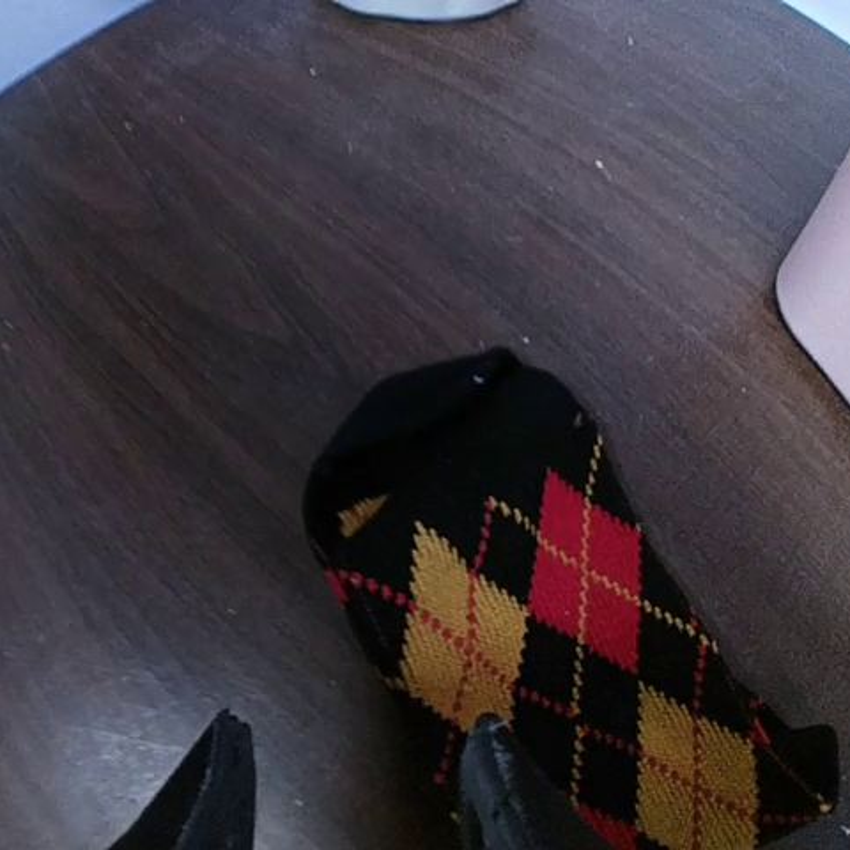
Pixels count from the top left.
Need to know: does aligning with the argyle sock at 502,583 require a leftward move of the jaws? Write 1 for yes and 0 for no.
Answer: 0
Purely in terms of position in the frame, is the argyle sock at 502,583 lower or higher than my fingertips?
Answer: Higher
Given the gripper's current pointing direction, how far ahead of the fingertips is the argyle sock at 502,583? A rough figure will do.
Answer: About 4cm
